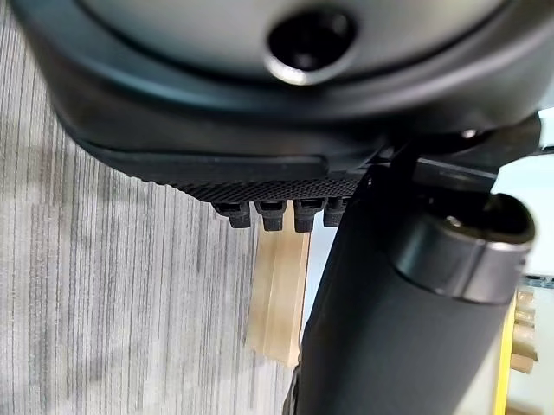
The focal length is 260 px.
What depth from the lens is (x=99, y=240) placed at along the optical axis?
0.576m

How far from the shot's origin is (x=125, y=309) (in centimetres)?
62.1

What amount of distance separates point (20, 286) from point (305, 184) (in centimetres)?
66.6

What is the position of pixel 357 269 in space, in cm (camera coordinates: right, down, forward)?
(1.8, 1.3, 6.9)

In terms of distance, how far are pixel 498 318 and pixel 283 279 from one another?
0.730 meters

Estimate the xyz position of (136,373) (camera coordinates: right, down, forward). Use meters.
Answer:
(-0.381, 0.384, 0.649)

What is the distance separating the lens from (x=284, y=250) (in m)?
0.777

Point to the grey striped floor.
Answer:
[112,303]

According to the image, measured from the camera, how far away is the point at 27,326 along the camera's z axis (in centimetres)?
50.1

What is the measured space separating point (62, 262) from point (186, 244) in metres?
0.260

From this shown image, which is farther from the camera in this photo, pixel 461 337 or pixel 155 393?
pixel 155 393

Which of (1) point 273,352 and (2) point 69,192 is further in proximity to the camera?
(1) point 273,352

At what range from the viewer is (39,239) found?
0.506 meters

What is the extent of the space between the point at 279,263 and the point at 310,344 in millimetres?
712

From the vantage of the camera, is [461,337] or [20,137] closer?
[461,337]

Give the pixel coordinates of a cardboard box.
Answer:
(278, 298)

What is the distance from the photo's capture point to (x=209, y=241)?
0.773 meters

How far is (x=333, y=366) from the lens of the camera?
77 mm

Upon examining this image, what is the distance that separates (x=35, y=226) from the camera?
501mm
